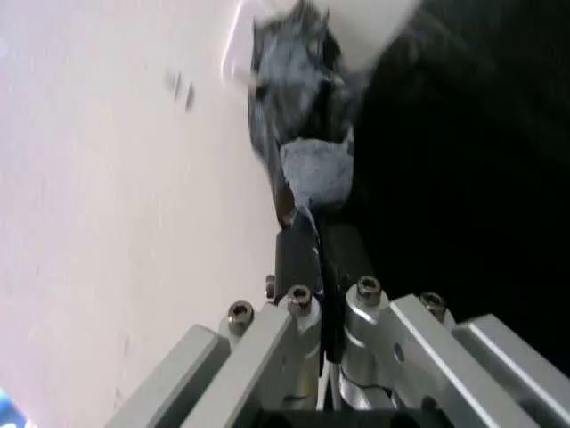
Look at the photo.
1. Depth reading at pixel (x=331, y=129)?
That's 14.2 centimetres.
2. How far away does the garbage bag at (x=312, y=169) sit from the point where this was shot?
About 12.7 centimetres.
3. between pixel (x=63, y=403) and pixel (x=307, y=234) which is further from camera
The more distant is pixel (x=63, y=403).
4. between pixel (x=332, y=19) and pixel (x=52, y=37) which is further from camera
Pixel (x=52, y=37) is further.
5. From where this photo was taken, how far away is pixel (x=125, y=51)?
About 24.1 centimetres from the camera.
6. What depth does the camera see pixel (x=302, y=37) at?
Estimated at 14.5 centimetres.
